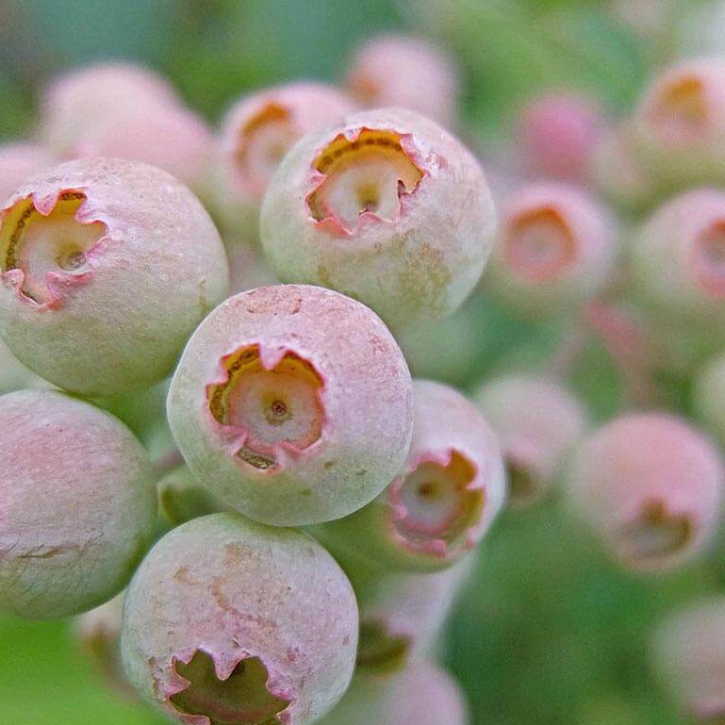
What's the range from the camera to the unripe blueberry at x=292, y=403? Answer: 3.0 inches
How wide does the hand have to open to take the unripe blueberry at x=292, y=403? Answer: 0.4 inches
